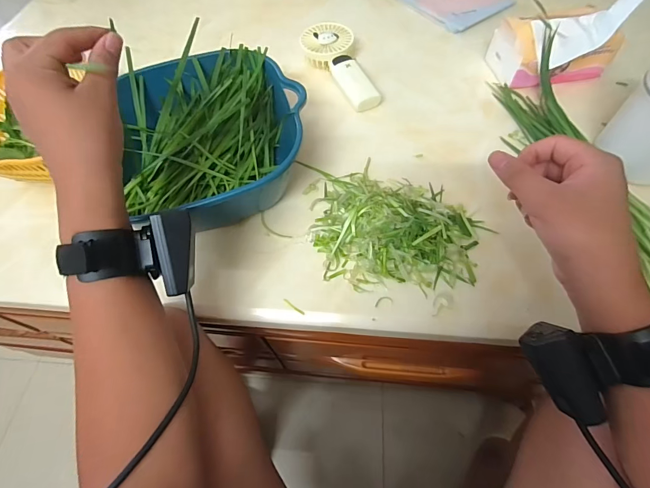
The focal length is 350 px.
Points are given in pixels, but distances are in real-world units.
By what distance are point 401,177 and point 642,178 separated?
11.24 inches

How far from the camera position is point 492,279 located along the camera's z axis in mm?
380

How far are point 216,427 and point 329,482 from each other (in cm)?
46.3

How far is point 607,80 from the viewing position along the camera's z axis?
0.513 meters

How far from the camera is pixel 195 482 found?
0.275 meters

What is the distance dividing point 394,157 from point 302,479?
61.3cm

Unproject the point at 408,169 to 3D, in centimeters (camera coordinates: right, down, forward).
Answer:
(10.8, -9.8, 45.8)

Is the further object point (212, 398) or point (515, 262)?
point (515, 262)

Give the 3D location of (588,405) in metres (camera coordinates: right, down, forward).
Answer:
(0.187, 0.114, 0.257)

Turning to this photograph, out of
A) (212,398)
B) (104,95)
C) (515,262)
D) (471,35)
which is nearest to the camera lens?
(104,95)

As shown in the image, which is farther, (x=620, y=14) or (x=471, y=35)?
(x=471, y=35)

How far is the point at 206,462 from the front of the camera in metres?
0.294

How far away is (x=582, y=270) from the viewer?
245 mm

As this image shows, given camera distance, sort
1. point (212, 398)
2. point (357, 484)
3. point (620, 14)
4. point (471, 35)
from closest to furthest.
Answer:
point (212, 398) → point (620, 14) → point (471, 35) → point (357, 484)

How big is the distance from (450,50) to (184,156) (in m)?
0.451

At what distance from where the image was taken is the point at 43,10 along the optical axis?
717 millimetres

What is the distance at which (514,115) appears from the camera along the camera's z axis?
48.0 centimetres

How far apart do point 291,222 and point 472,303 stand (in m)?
0.220

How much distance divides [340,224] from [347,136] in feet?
0.492

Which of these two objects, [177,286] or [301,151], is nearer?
[177,286]

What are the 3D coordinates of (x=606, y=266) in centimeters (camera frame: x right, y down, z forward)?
(18.7, 1.5, 23.7)

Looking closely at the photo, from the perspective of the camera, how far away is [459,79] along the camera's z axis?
53.2 cm

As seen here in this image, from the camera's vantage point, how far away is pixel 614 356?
244mm
